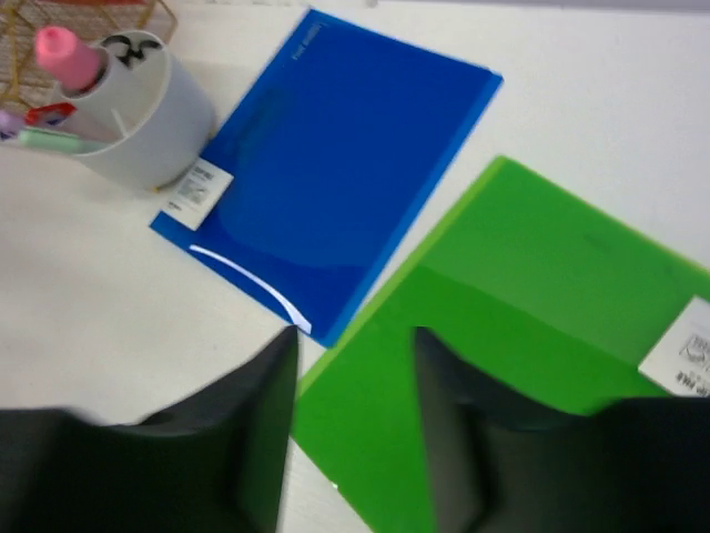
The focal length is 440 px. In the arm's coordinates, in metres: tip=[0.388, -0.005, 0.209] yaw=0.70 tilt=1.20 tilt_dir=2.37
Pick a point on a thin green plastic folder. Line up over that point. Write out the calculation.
Thin green plastic folder: at (533, 300)
Going straight down, the gripper lands at: (427, 389)
Offset right in the image ~ 0.090 m
Offset up in the image ~ 0.067 m
Image right, in the arm's axes = (cos(yaw), sin(yaw)) = (cos(0.70), sin(0.70)) = (0.765, 0.644)
Image up, in the arm's axes = (-sin(yaw), cos(yaw)) = (-0.644, 0.765)
Move = offset right * image right + offset up * image up = 0.090 * (0.765, 0.644) + 0.067 * (-0.644, 0.765) = (0.026, 0.109) m
Goal = tip + move = (0.388, -0.005) + (0.026, 0.109) = (0.414, 0.104) m
Length of the move = sqrt(0.026**2 + 0.109**2) = 0.112 m
Lined up before the move (within 0.02 m)? 0.112 >= 0.02, so no
